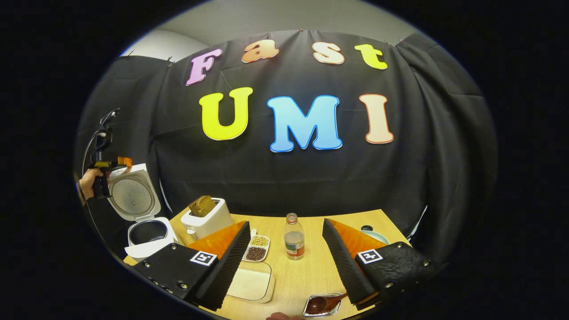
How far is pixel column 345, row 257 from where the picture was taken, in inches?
Roughly 2.8in.
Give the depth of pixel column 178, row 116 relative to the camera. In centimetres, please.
Roughly 71.4cm.
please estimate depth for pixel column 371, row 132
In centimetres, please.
Roughly 67.3cm.
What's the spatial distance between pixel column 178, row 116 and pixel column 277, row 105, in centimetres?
Roughly 67.8cm.
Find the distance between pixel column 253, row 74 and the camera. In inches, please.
Roughly 27.0in.
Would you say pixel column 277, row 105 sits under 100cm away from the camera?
Yes.
